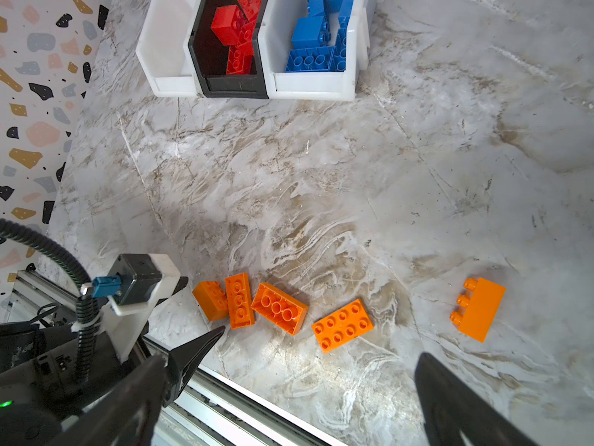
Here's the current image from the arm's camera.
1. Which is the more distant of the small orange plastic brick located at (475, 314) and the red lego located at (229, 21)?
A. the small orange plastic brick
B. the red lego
B. the red lego
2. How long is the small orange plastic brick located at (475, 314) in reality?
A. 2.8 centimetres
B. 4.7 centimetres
B. 4.7 centimetres
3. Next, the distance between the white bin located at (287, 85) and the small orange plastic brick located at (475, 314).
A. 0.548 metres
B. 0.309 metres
B. 0.309 metres
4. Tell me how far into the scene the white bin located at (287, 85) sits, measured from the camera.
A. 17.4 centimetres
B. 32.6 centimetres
B. 32.6 centimetres
